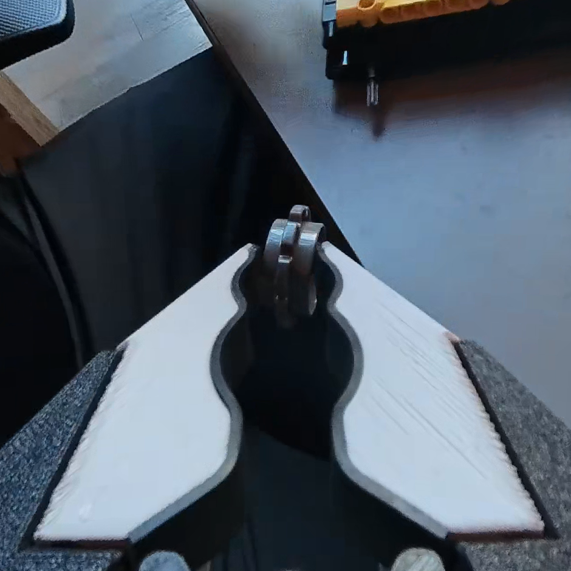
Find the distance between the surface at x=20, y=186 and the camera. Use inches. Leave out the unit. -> 14.8
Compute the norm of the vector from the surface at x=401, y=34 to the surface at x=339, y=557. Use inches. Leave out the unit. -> 8.8
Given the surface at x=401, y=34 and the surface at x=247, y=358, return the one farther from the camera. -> surface at x=401, y=34
